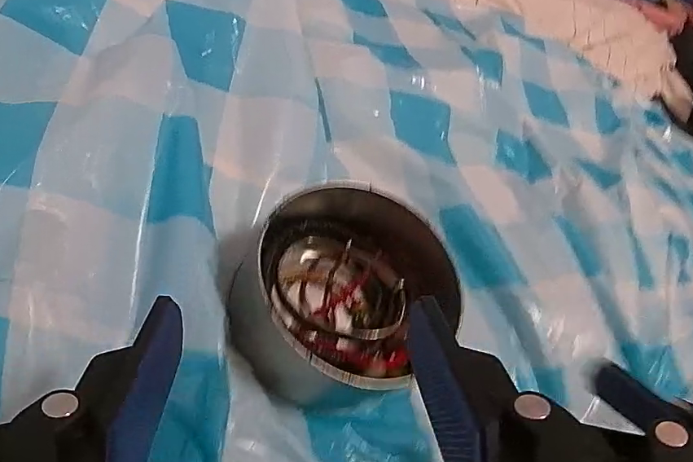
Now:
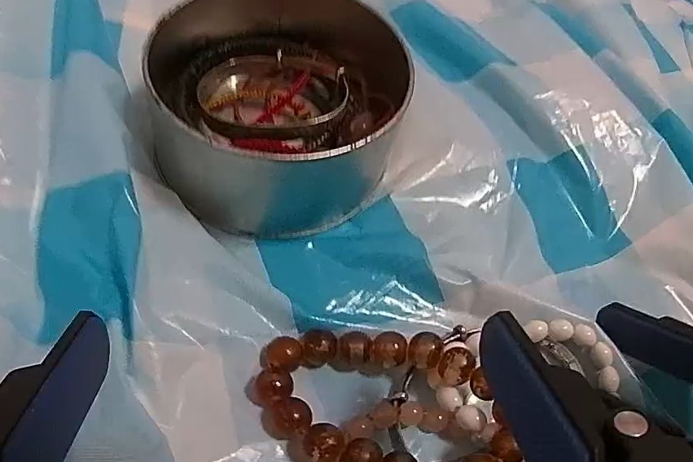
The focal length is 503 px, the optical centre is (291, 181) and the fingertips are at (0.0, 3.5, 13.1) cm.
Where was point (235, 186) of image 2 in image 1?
[297, 368]
